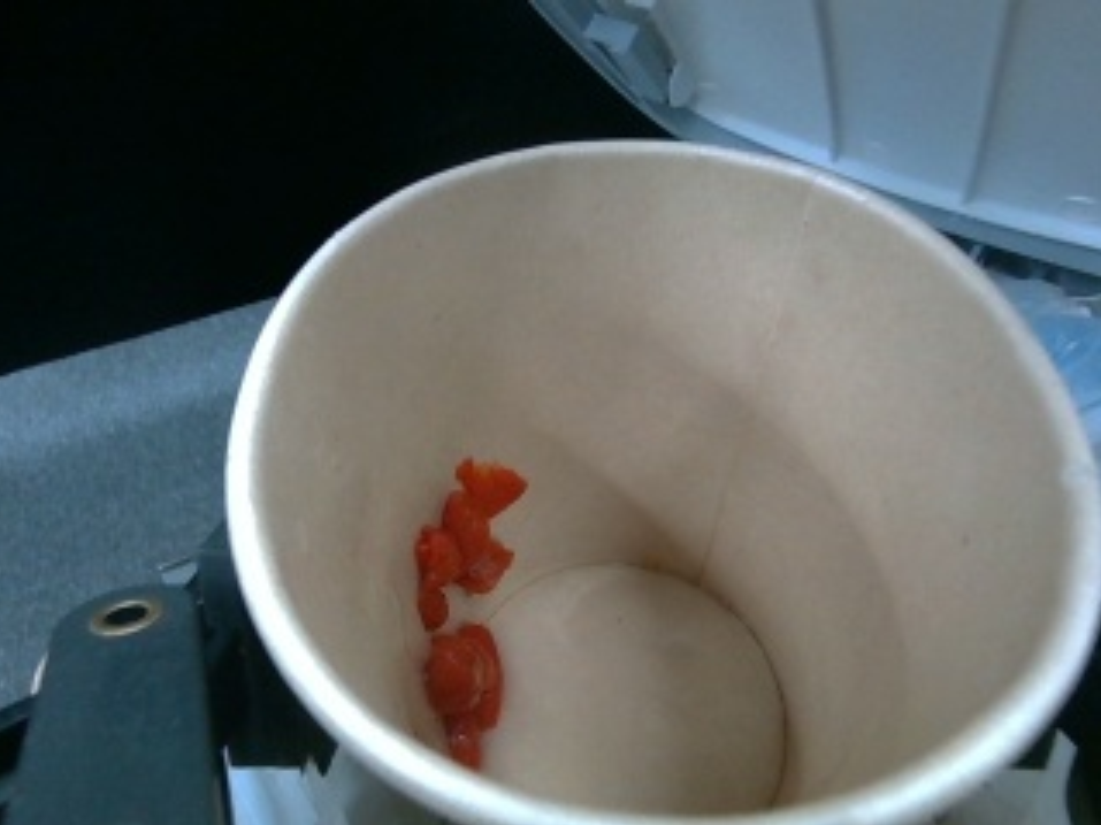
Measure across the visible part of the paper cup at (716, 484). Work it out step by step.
Real size ≈ 8.0 cm
Opposite edges: (229, 484), (1095, 484)
Size in the image = 1095 − 229 = 866 px
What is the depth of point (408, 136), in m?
1.109
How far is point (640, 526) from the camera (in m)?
0.168
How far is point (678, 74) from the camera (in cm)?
18.4
